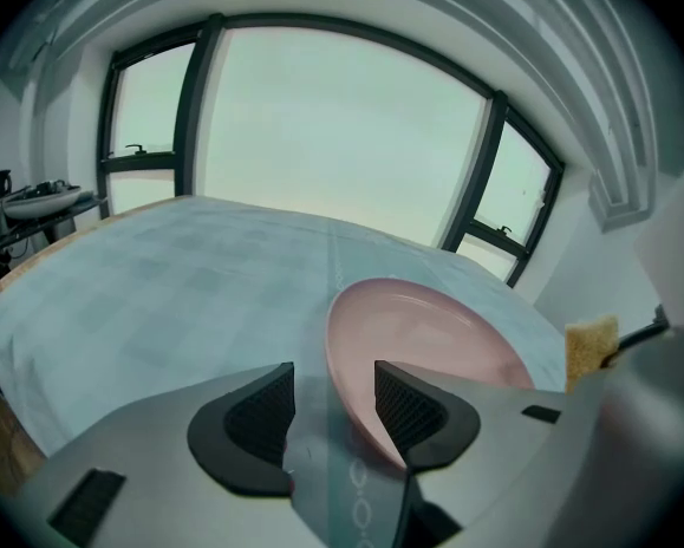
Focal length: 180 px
Relative to the camera, the spot at (x=271, y=282) sits at a depth of 23.8 cm.
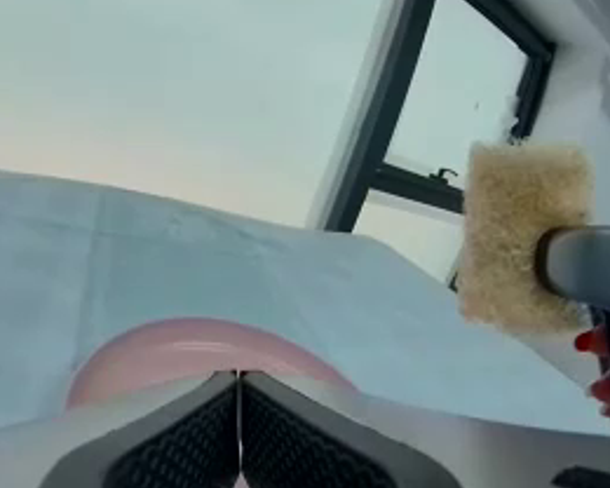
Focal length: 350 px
Relative to the camera, the spot at (x=505, y=132) sits at a depth of 160.2 cm.
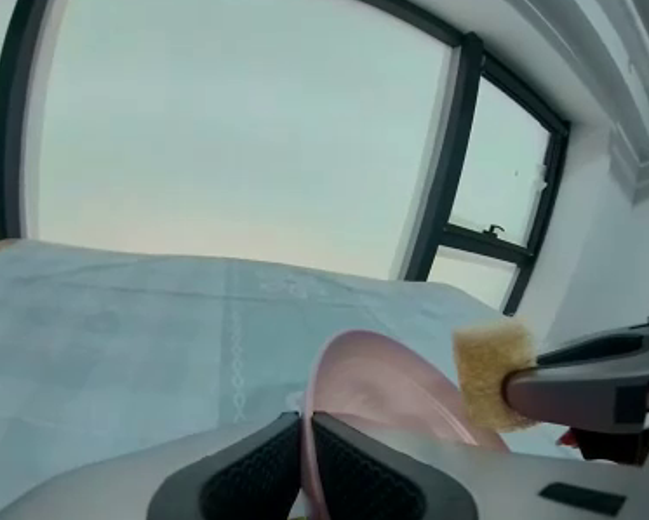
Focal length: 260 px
Relative to the camera, the spot at (x=383, y=209) sits at a depth of 108.5 cm.
